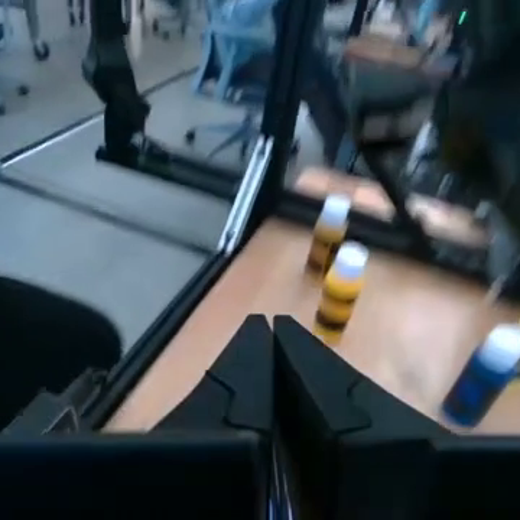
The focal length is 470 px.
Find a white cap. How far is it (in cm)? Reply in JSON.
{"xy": [509, 340], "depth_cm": 36.5}
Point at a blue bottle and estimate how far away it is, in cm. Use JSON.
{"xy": [488, 370], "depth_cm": 37.2}
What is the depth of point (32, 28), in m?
3.500
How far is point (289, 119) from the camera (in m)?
0.579
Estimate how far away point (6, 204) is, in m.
2.087
